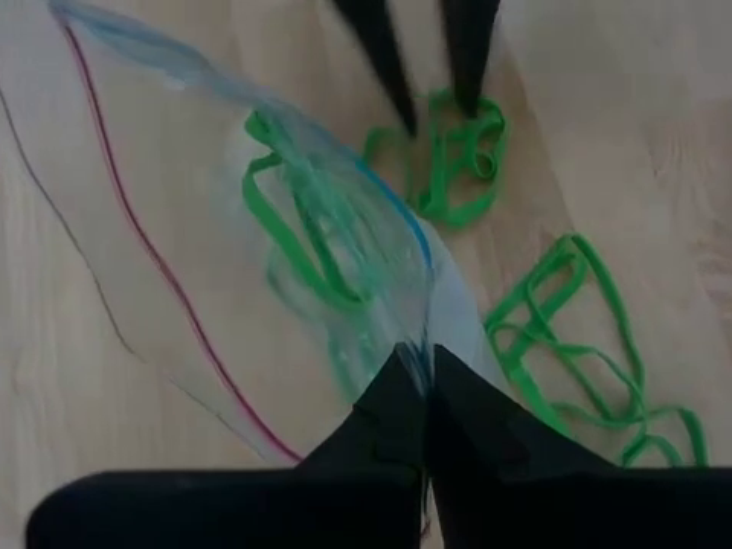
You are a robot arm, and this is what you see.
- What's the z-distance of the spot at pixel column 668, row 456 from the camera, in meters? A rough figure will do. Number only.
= 0.18
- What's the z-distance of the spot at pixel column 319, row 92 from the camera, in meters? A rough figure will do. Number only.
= 0.24
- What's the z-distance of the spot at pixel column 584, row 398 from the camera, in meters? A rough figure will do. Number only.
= 0.19
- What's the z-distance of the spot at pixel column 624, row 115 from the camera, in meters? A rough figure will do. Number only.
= 0.22
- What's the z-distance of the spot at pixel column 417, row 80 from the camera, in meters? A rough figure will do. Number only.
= 0.23
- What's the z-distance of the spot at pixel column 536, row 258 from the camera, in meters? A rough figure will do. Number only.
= 0.21
